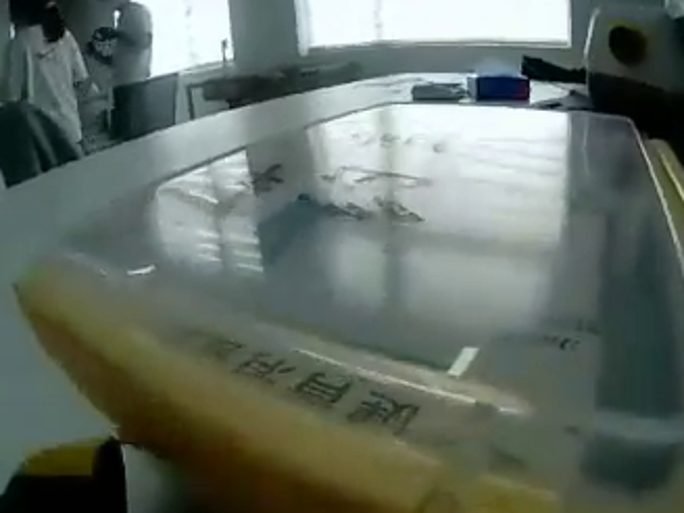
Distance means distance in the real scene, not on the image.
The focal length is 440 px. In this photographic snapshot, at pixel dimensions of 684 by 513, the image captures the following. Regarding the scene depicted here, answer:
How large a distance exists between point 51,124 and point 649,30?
130.7 centimetres

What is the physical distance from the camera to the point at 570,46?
1.917 m

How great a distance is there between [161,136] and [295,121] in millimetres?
330

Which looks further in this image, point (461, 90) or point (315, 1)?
point (315, 1)

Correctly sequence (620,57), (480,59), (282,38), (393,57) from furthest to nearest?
(282,38)
(393,57)
(480,59)
(620,57)

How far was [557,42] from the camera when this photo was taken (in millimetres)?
1958

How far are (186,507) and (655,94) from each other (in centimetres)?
31.8

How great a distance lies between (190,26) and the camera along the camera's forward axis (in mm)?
3392

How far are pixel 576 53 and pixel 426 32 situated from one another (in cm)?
91.0

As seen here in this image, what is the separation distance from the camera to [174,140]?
811mm

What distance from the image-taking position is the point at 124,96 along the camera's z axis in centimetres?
243.8

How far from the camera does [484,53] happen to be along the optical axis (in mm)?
2191

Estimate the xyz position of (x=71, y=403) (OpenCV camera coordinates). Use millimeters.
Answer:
(-134, 72, 180)

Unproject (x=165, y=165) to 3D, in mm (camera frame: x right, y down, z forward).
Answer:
(-262, -130, 609)

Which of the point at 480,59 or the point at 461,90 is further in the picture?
the point at 480,59

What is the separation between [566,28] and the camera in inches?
75.43

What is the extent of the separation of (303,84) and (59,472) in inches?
116.93

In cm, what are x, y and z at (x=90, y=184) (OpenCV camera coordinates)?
(-38.3, -10.3, 58.7)

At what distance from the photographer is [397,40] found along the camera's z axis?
250.1 centimetres

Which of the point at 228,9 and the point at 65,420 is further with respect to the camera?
the point at 228,9

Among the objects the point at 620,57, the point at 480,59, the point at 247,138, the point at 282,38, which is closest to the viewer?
the point at 620,57

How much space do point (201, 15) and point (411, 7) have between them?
1.971 metres

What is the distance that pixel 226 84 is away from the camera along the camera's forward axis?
295.5 centimetres
